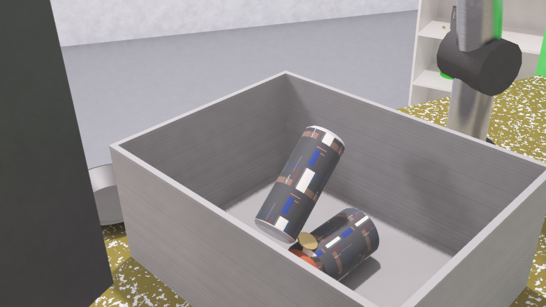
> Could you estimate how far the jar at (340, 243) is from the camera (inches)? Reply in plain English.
About 26.8 in.
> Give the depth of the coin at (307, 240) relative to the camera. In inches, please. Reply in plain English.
I'd say 26.2 in.
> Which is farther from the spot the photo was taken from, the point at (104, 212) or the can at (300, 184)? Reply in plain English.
The point at (104, 212) is farther.
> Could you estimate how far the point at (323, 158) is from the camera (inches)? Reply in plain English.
Maybe 25.9 in.
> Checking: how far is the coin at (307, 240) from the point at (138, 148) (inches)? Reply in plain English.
Close to 9.1 in.
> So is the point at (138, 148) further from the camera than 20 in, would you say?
yep
